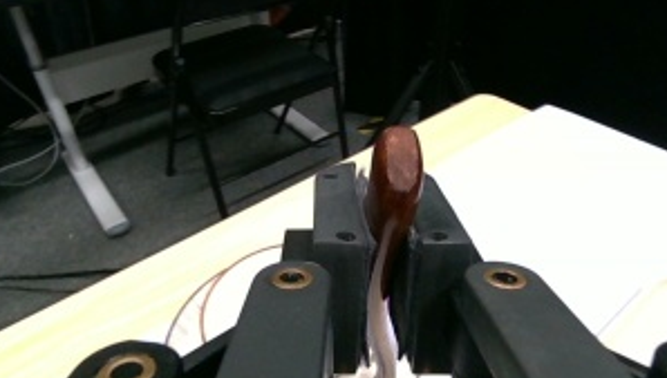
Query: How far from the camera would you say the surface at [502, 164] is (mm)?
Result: About 543 mm
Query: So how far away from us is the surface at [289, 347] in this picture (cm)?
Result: About 6.0 cm
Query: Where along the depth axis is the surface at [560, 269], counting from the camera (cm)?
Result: About 42.3 cm
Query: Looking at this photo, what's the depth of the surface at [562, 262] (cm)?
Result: About 42.9 cm
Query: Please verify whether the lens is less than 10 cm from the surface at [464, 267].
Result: Yep
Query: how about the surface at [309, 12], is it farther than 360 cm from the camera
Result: Nope
